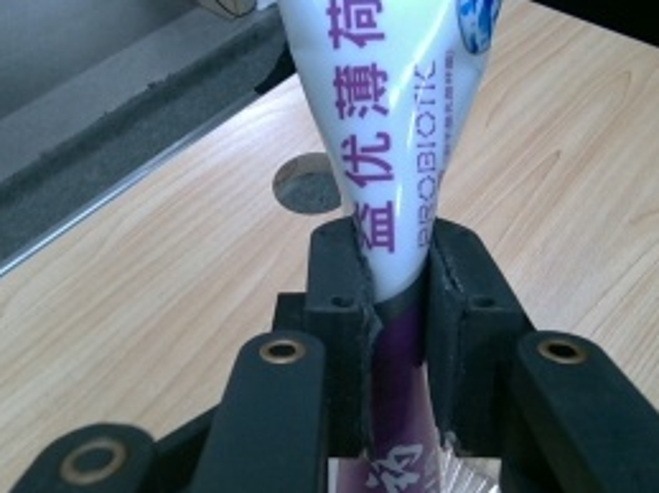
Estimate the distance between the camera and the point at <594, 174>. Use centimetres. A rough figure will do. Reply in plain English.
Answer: I'd estimate 32 centimeters.
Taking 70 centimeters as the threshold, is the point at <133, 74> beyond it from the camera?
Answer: yes
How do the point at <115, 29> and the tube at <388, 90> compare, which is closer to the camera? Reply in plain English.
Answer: Pretty sure it's the tube at <388, 90>.
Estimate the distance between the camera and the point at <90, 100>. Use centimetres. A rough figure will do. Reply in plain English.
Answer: 134 centimeters or so.
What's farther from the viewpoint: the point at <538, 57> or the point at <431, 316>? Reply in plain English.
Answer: My answer is the point at <538, 57>.
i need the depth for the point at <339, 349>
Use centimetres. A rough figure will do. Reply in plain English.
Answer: Looks like 8 centimeters.
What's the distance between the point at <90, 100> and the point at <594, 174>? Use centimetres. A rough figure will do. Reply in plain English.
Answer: 130 centimeters or so.
